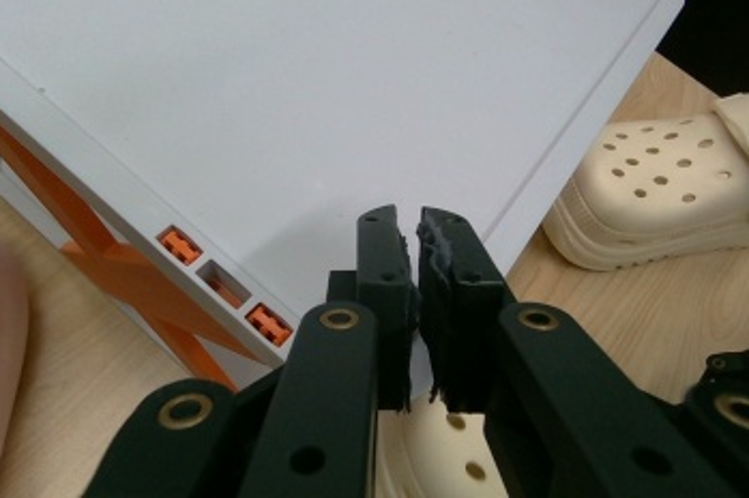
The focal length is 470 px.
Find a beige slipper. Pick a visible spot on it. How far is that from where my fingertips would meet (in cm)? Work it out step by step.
Where the fingertips would meet: at (404, 248), depth ≈ 11.2 cm
Beige slipper: at (689, 185), depth ≈ 30.3 cm
Ahead = object depth - fingertip depth = 30.3 - 11.2 = 19.1 cm
Right of the fingertips ≈ 20.4 cm
Down from the fingertips ≈ -3.8 cm
Distance = √(ahead² + right² + down²) = √(19.1² + 20.4² + (-3.8)²) = 28.2 cm
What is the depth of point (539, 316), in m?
0.072
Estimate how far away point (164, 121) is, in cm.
10.4
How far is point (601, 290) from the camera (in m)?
0.336
